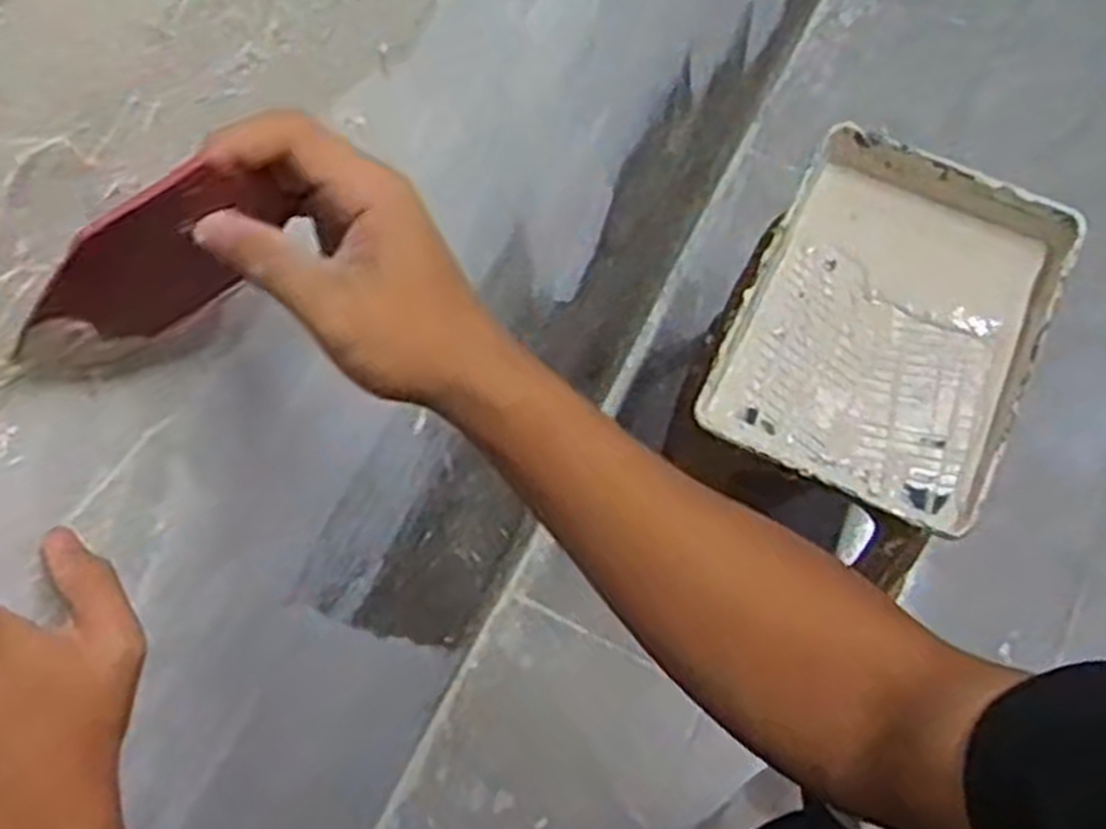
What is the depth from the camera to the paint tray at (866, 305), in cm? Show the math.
Edge pixels: (961, 164), (825, 486)
Physical size parallel to the image plane ~ 36.0 cm
Size in the image = sqrt((961 - 825)**2 + (486 - 164)**2) = 350 px
Focal length ~ 990 px
Distance = focal length * physical size / size in the image = 990 * 36.0 / 350 = 101.8 cm
